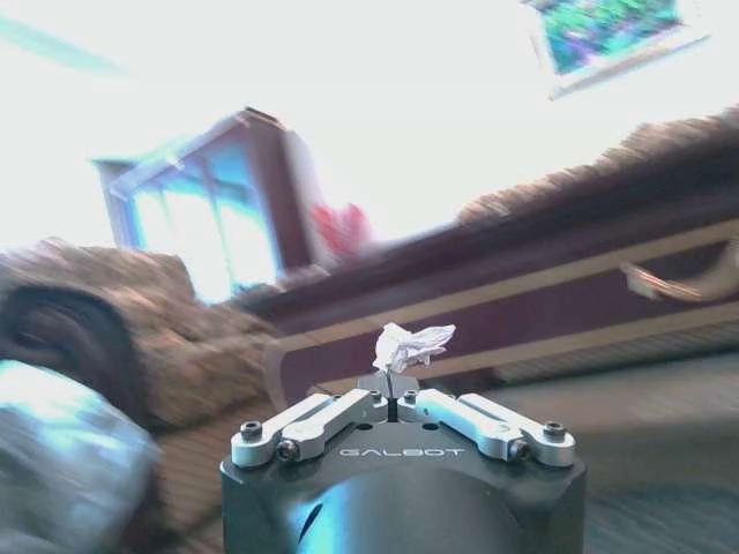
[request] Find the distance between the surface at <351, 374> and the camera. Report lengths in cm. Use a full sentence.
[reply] The surface at <351, 374> has a depth from the camera of 73.0 centimetres.
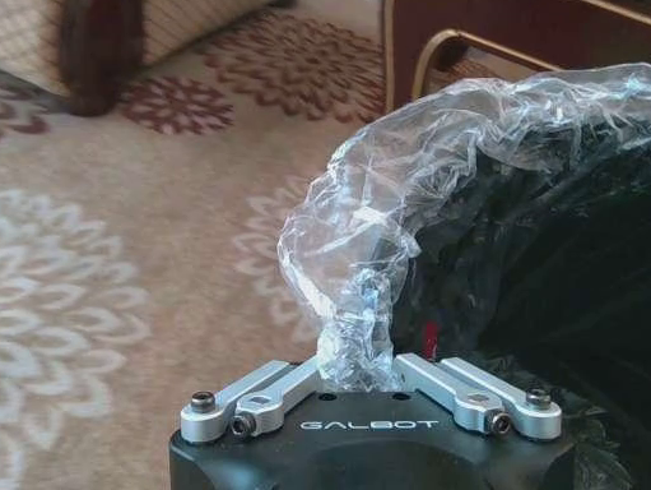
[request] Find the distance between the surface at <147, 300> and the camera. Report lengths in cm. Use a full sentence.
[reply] The surface at <147, 300> has a depth from the camera of 63.7 centimetres.
